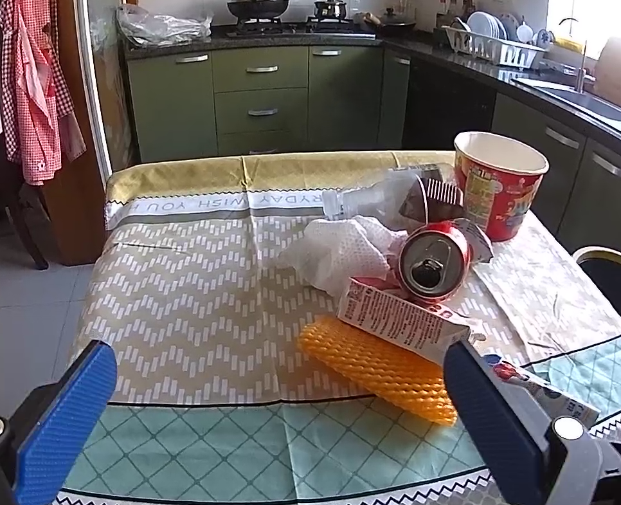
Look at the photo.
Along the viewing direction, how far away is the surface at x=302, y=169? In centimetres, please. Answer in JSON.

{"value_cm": 60.3}

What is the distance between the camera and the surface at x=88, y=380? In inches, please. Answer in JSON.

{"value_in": 3.5}

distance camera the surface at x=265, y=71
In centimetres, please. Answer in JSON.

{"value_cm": 175.1}

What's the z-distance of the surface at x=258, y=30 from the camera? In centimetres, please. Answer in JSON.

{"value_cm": 178.5}

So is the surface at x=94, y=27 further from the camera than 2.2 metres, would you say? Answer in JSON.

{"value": false}

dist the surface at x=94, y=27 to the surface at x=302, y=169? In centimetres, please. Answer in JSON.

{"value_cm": 115.1}

